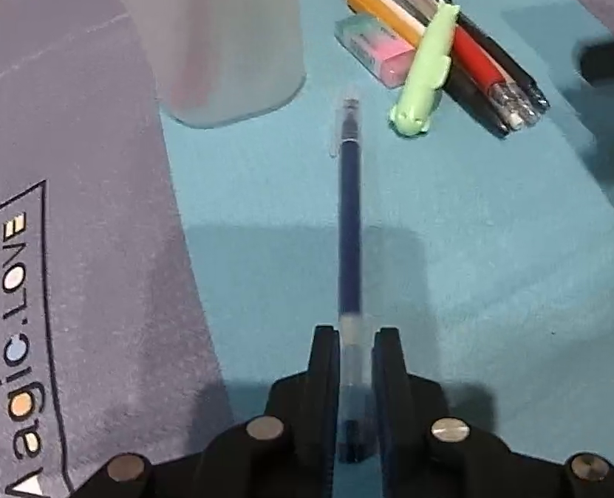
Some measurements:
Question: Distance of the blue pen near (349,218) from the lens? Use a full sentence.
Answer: In camera coordinates, the blue pen near (349,218) has a depth of 15.9 cm.

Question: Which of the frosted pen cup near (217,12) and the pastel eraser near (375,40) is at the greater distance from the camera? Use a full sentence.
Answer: In this photo, of the frosted pen cup near (217,12) and the pastel eraser near (375,40), the more distant one is the pastel eraser.

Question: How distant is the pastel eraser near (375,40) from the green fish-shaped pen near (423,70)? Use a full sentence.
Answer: Taking depth into account, the green fish-shaped pen near (423,70) and the pastel eraser near (375,40) are 3.7 cm apart.

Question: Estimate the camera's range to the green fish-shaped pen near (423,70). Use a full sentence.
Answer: Along the camera's viewing axis, the green fish-shaped pen near (423,70) is 16.9 cm out.

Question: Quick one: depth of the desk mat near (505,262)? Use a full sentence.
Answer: The range from the camera to the desk mat near (505,262) is 14.6 cm.

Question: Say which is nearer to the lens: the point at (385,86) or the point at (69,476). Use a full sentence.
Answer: Between the point at (385,86) and the point at (69,476), the lens is nearest to the point at (69,476).

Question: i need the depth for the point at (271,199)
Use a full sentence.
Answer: The camera is separated from the point at (271,199) by 16.8 cm.

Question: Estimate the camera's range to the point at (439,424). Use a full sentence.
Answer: From the look of it, the point at (439,424) is 8.0 cm from the camera.

